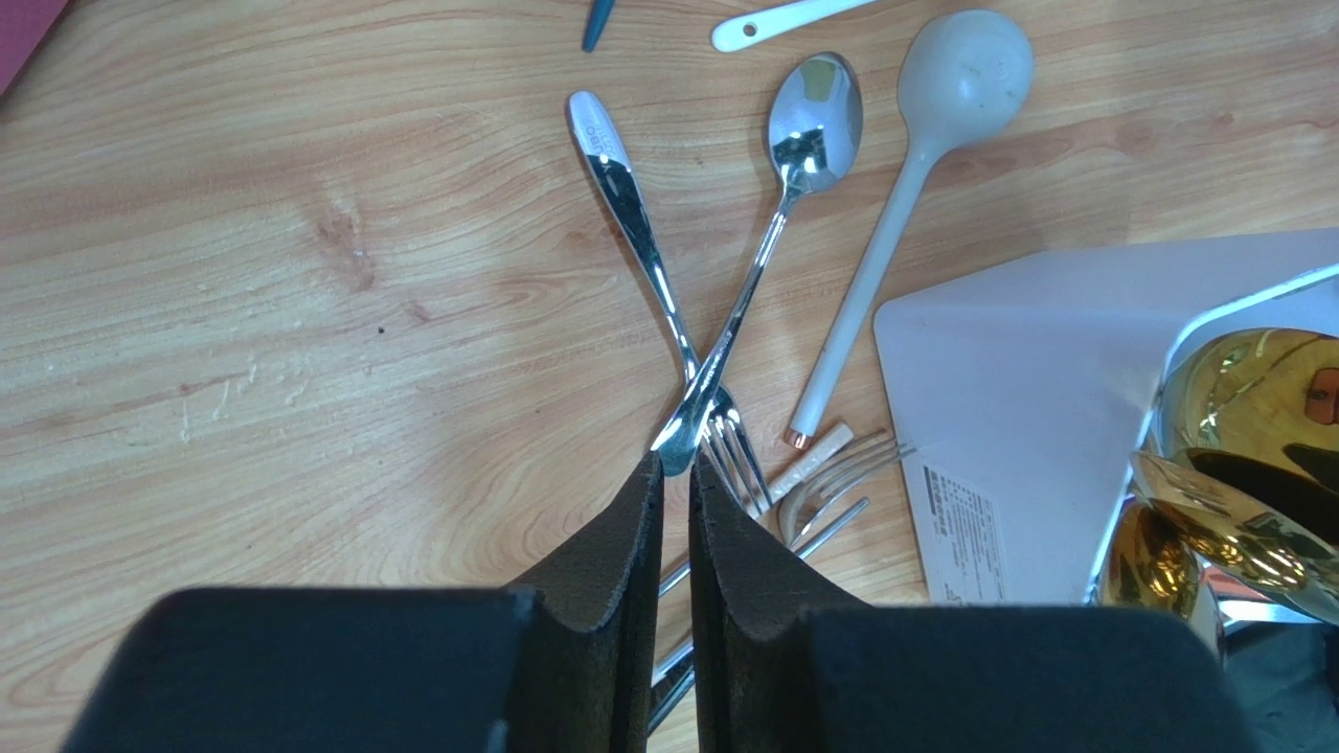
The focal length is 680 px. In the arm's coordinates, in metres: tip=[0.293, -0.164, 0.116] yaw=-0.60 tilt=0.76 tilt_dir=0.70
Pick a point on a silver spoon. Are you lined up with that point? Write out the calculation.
Silver spoon: pixel (816, 123)
Where the gripper would land if it went straight down: (607, 390)
Offset right in the picture ≈ 0.075 m
Offset up in the picture ≈ 0.097 m
Picture right, in the arm's axes = (cos(yaw), sin(yaw)) = (cos(-0.60), sin(-0.60)) = (0.825, -0.565)
Picture up, in the arm's axes = (-sin(yaw), cos(yaw)) = (0.565, 0.825)
Move = offset right * picture right + offset up * picture up = 0.075 * (0.825, -0.565) + 0.097 * (0.565, 0.825) = (0.117, 0.038) m
Goal = tip + move = (0.293, -0.164) + (0.117, 0.038) = (0.410, -0.126) m
Distance to move = sqrt(0.117^2 + 0.038^2) = 0.123 m
Lined up (within 0.02 m)? 0.123 >= 0.02, so no
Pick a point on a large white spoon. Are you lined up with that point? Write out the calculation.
Large white spoon: pixel (965, 82)
Where the gripper would land if it went straight down: (607, 390)
Offset right in the picture ≈ 0.123 m
Offset up in the picture ≈ 0.111 m
Picture right, in the arm's axes = (cos(yaw), sin(yaw)) = (cos(-0.60), sin(-0.60)) = (0.825, -0.565)
Picture up, in the arm's axes = (-sin(yaw), cos(yaw)) = (0.565, 0.825)
Move = offset right * picture right + offset up * picture up = 0.123 * (0.825, -0.565) + 0.111 * (0.565, 0.825) = (0.164, 0.022) m
Goal = tip + move = (0.293, -0.164) + (0.164, 0.022) = (0.457, -0.142) m
Distance to move = sqrt(0.164^2 + 0.022^2) = 0.165 m
Lined up (within 0.02 m)? 0.165 >= 0.02, so no
